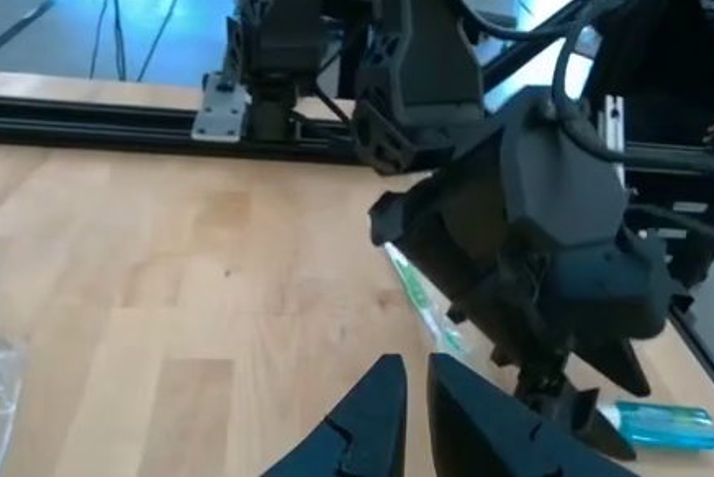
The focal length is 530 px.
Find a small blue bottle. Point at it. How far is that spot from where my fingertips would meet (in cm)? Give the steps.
Where the fingertips would meet: pixel (412, 372), depth ~ 11.0 cm
Small blue bottle: pixel (655, 427), depth ~ 34.9 cm
Ahead = object depth - fingertip depth = 34.9 - 11.0 = 23.9 cm
Right of the fingertips ~ 18.4 cm
Down from the fingertips ~ 7.9 cm
Distance = sqrt(ahead**2 + right**2 + down**2) = sqrt(23.9**2 + 18.4**2 + 7.9**2) = 31.2 cm
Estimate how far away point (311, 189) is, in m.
0.55
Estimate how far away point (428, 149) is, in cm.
27.2
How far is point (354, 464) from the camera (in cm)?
6.3
